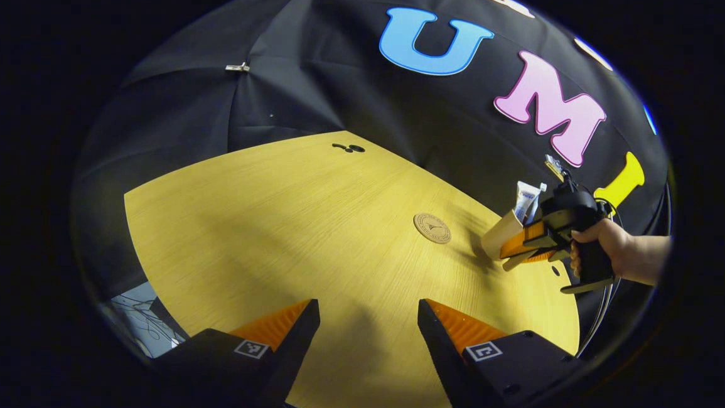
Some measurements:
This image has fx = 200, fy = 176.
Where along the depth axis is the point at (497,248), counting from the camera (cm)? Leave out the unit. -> 31.7
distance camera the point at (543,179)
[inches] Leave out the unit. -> 17.4
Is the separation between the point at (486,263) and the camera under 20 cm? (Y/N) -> N
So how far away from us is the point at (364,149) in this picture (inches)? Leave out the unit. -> 25.4
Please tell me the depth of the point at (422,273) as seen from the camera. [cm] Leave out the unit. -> 27.5
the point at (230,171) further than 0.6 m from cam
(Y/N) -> N
